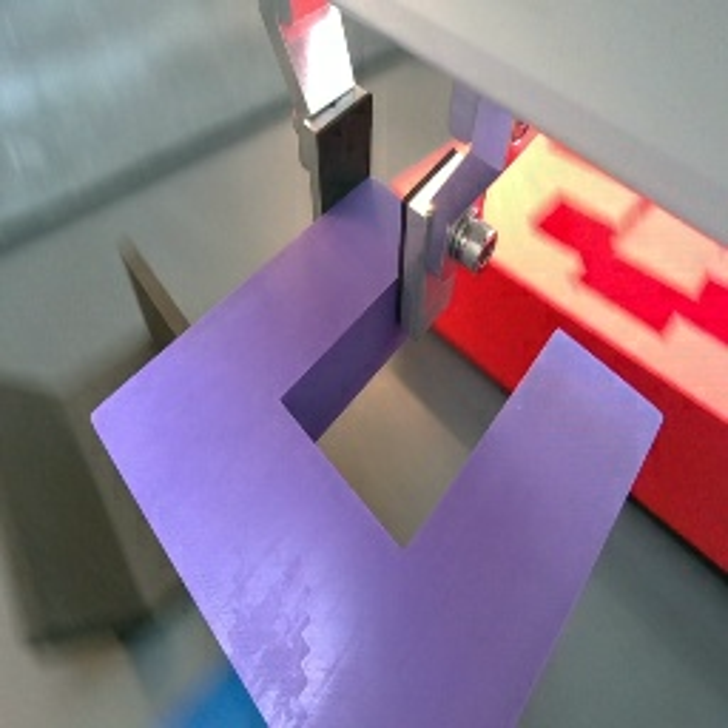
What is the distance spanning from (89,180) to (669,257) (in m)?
0.39

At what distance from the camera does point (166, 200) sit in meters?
0.34

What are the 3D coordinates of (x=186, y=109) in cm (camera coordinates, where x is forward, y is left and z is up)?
(37.9, 14.6, 16.4)

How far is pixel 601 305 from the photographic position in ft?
0.61

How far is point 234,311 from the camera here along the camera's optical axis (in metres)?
0.13

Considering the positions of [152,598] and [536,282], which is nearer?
[152,598]

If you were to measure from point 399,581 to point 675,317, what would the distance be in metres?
0.20

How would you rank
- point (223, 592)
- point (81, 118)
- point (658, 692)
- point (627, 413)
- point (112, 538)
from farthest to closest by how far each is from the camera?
point (81, 118) → point (112, 538) → point (658, 692) → point (627, 413) → point (223, 592)

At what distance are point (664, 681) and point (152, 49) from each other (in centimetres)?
45.5

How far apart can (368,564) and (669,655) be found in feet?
0.46

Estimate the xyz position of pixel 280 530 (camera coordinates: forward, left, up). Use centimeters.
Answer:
(10.2, 1.7, -2.9)

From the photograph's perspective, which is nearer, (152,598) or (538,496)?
(538,496)

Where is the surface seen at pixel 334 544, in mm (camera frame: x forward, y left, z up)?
(100, 5, -31)

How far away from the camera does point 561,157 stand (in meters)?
0.26

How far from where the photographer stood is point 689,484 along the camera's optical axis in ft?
0.57

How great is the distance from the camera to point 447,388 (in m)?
0.24

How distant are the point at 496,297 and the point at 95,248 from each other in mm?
274

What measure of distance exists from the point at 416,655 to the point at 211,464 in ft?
0.19

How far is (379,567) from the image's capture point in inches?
3.85

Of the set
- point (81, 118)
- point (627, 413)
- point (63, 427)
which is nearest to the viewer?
point (627, 413)

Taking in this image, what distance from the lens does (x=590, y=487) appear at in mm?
108

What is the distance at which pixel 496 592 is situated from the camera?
96 millimetres

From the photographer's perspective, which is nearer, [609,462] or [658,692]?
[609,462]
